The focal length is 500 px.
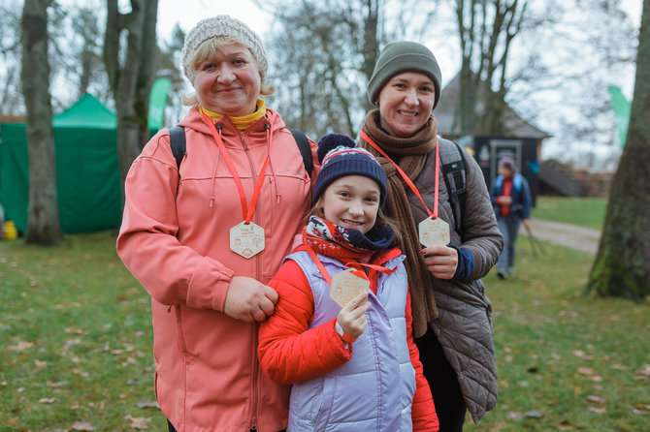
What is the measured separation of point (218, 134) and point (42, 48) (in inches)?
417

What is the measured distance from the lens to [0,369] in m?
4.42

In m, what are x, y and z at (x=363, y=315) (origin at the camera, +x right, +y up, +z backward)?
(0.13, -0.33, -1.65)

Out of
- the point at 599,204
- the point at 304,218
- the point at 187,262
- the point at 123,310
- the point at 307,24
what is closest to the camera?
the point at 187,262

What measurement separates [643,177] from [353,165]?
6160 millimetres

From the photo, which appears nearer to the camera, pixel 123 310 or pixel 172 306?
pixel 172 306

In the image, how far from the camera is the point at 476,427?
379 cm

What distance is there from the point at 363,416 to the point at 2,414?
10.8 ft

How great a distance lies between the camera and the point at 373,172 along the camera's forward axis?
1882 millimetres

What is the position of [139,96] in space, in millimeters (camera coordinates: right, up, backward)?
(-3629, 2340, -9711)

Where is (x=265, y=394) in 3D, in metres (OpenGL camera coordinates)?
(-0.21, -0.64, -1.78)

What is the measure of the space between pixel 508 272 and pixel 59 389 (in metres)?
7.53

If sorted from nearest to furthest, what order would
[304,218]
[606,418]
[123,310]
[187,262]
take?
[187,262] < [304,218] < [606,418] < [123,310]

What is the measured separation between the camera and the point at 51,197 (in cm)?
1073

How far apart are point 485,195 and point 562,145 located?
47.5 meters

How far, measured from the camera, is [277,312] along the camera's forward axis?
5.60 feet

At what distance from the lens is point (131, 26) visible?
30.7 ft

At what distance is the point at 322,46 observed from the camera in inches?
627

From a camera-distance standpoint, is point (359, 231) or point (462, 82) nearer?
point (359, 231)

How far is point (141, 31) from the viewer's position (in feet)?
31.0

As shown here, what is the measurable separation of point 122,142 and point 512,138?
11610mm

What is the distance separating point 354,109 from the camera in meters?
18.2

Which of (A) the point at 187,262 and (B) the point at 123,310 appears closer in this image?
(A) the point at 187,262
